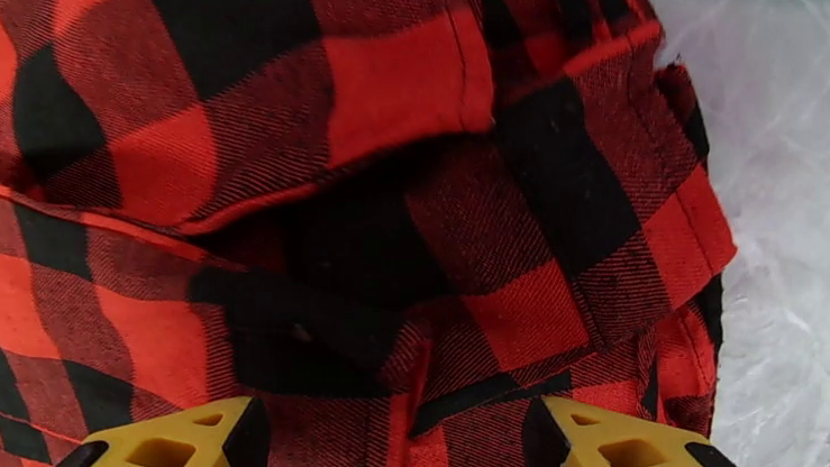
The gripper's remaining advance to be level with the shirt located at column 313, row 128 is 3.9cm.
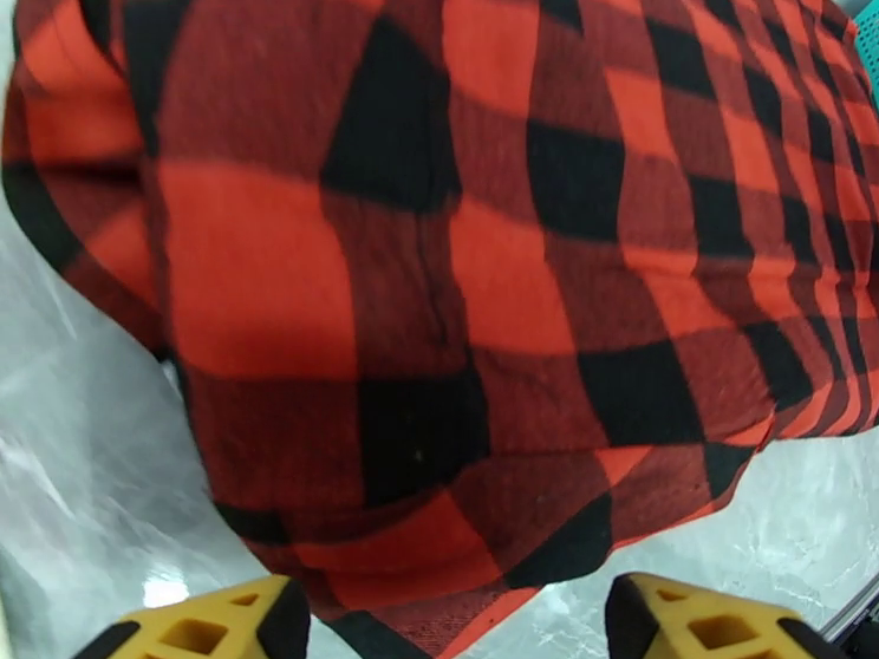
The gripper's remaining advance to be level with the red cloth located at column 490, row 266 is 6.5cm.
